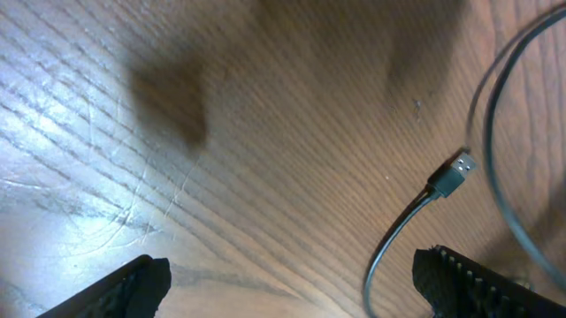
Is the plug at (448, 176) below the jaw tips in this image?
No.
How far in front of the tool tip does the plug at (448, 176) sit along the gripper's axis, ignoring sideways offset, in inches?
The forward offset of the plug at (448, 176) from the gripper's fingertips along the tool axis is 3.8 inches.
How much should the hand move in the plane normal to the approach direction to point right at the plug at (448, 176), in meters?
The in-plane displacement from the gripper axis to the plug at (448, 176) amounts to 0.109 meters to the right and 0.020 meters down.
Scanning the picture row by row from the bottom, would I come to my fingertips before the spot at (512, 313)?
No.
